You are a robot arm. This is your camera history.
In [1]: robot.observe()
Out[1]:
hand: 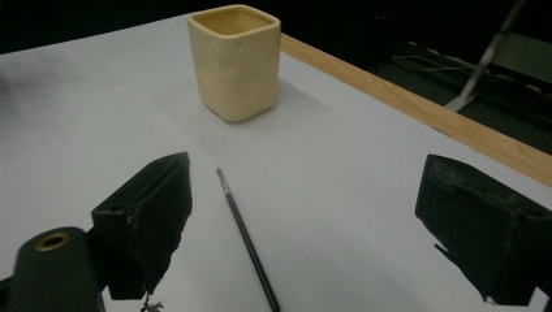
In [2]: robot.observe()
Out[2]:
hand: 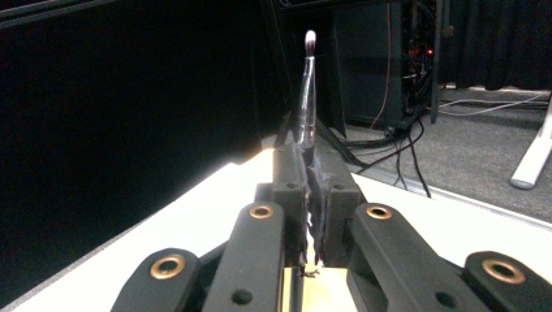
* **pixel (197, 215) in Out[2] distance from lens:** 0.44 m
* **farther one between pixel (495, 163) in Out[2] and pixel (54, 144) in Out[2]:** Pixel (495, 163) in Out[2]
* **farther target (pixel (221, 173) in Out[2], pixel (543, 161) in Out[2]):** Pixel (543, 161) in Out[2]
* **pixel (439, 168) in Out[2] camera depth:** 1.33 m
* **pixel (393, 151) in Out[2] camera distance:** 1.52 m
